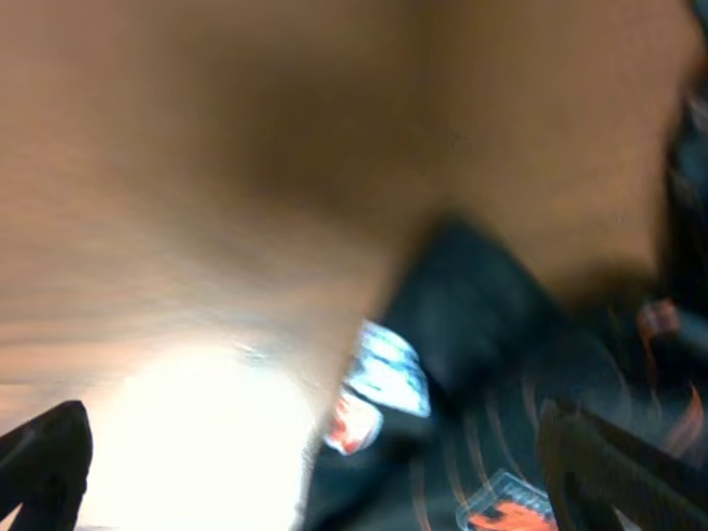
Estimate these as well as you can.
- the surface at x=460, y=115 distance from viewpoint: 0.192 metres
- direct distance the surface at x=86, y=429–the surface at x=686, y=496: 0.099 metres
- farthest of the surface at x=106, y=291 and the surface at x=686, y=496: the surface at x=106, y=291
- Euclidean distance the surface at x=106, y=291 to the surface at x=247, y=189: 0.068 metres
